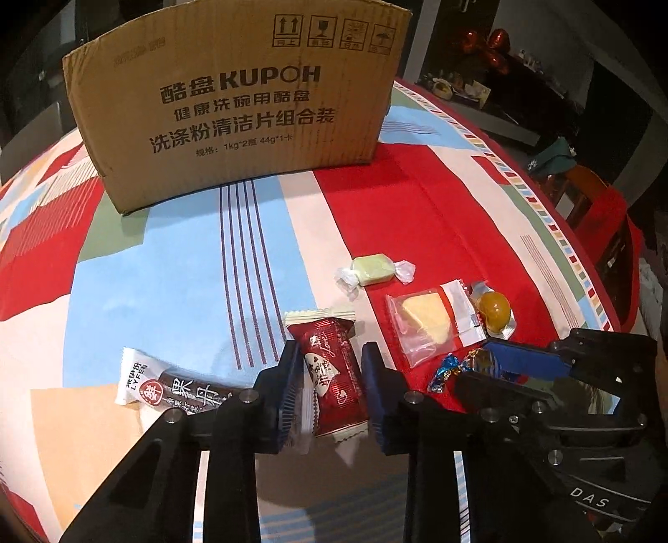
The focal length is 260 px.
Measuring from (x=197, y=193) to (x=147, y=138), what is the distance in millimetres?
66

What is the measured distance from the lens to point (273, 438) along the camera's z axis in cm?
6.6

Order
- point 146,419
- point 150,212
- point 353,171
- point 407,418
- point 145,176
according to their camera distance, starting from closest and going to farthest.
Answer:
point 407,418 < point 146,419 < point 145,176 < point 150,212 < point 353,171

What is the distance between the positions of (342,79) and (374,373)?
177 millimetres

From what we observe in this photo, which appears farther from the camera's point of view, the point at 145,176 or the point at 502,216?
the point at 502,216

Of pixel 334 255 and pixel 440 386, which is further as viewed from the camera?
pixel 334 255

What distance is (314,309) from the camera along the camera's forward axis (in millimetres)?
127

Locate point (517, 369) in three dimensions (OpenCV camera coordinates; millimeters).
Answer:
(106, 48, 112)

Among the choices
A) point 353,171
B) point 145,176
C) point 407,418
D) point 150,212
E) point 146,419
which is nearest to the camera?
point 407,418

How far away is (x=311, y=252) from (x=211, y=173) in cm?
10.2

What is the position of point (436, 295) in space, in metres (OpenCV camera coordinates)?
(0.064, 0.007, 0.146)

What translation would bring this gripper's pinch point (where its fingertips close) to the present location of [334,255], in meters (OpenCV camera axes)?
(0.002, -0.053, 0.030)

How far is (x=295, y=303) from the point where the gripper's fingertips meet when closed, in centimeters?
3.2

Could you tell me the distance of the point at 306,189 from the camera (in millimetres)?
190

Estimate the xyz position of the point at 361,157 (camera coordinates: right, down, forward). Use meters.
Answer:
(0.027, -0.111, 0.205)

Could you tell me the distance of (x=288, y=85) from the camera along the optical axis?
0.127 meters

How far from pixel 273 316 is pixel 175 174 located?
0.131m

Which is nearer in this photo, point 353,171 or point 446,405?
point 446,405

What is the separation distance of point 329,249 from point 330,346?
0.071 m

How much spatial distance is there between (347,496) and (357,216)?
17.5 centimetres

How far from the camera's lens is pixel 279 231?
16.5 centimetres

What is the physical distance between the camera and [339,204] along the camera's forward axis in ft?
0.608

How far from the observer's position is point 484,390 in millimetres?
98

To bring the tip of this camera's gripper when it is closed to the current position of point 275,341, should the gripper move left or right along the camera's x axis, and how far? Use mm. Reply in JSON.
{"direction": "left", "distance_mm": 28}

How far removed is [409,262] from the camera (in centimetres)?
16.5

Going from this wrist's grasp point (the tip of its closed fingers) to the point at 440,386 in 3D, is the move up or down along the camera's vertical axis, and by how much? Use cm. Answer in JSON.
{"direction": "down", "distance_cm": 1.8}

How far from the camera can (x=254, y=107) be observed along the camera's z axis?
13.4 cm
